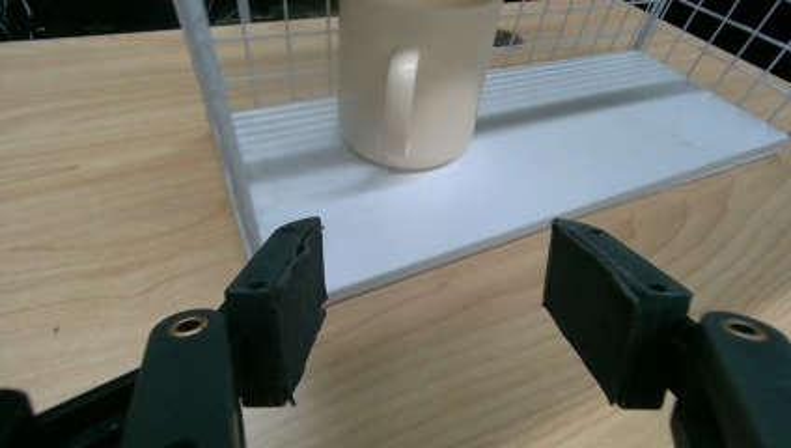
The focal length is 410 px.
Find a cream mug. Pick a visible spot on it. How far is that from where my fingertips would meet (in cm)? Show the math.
Where the fingertips would meet: pixel (432, 247), depth ≈ 11.2 cm
Cream mug: pixel (416, 42), depth ≈ 17.7 cm
Forward = object depth - fingertip depth = 17.7 - 11.2 = 6.5 cm
Right of the fingertips ≈ 0.0 cm
Down from the fingertips ≈ -8.6 cm
Total distance = sqrt(forward^2 + right^2 + down^2) = sqrt(6.5^2 + 0.0^2 + (-8.6)^2) = 10.8 cm
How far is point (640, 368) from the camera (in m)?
0.070
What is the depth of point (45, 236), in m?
0.202
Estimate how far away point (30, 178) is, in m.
0.227
